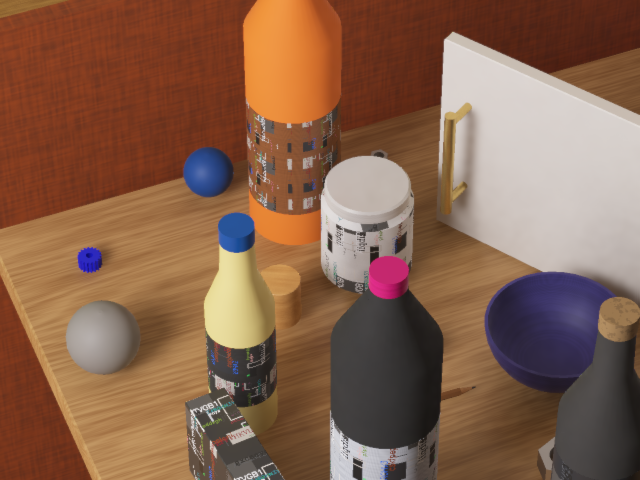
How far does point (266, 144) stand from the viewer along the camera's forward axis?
210.4 cm

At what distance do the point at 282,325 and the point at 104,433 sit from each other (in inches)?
7.84

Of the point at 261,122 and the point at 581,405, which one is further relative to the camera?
the point at 261,122

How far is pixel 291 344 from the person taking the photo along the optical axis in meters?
2.093

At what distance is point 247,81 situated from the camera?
6.817 feet

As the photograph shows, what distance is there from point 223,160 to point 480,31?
1.278ft

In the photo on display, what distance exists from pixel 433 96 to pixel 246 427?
689 millimetres

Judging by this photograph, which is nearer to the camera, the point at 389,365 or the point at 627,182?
the point at 389,365

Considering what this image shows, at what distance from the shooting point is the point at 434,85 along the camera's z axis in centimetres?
247.9

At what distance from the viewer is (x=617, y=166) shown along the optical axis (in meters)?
2.009

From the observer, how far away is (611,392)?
5.718 feet

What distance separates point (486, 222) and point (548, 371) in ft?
0.571

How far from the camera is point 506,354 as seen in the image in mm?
2067

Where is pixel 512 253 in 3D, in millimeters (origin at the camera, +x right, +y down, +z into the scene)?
(182, 13, 2166)

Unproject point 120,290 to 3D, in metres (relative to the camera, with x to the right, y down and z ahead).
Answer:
(-0.186, 0.047, 2.143)

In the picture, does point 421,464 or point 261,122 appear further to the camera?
point 261,122

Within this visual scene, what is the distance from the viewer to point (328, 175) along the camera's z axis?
2098 millimetres
